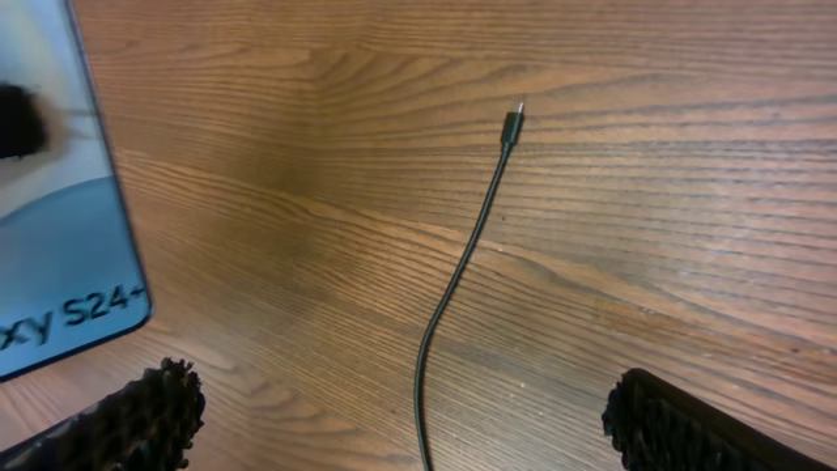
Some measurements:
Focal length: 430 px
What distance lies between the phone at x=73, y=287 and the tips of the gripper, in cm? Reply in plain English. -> 12.4 centimeters away.
